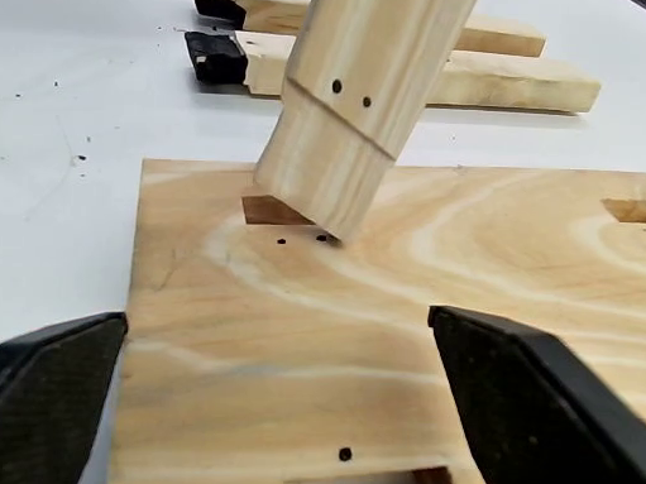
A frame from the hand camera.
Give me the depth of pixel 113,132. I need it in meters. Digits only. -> 0.178
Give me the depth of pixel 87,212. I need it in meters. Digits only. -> 0.141
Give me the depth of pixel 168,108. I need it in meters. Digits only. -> 0.197
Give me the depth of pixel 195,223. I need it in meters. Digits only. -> 0.120
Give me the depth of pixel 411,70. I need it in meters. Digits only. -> 0.112
